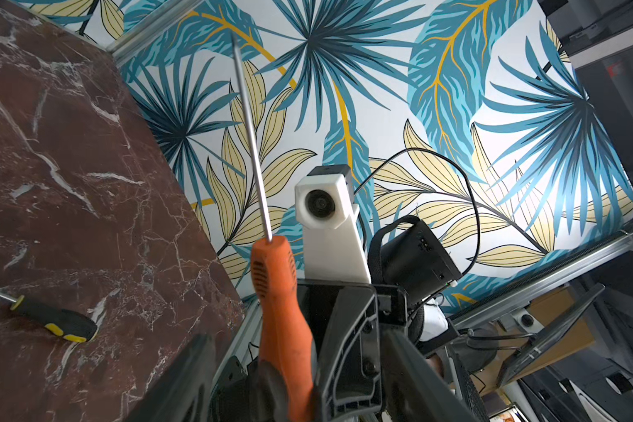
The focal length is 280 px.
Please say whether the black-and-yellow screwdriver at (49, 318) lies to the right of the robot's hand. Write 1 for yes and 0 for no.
0
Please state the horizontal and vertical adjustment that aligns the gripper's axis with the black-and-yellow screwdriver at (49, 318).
left by 26.1 centimetres and down by 16.1 centimetres
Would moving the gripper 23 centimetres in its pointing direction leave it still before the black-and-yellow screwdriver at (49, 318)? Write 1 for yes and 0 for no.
0
